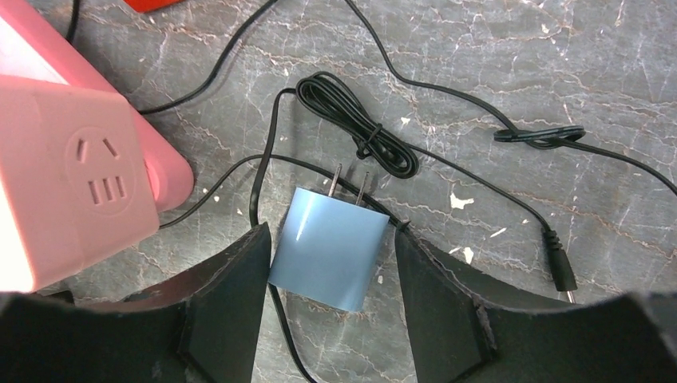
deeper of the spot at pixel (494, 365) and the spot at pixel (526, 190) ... spot at pixel (526, 190)
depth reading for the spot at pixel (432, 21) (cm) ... 16.7
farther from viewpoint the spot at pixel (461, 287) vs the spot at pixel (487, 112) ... spot at pixel (487, 112)
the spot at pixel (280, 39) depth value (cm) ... 17.4
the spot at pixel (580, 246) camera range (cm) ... 15.6
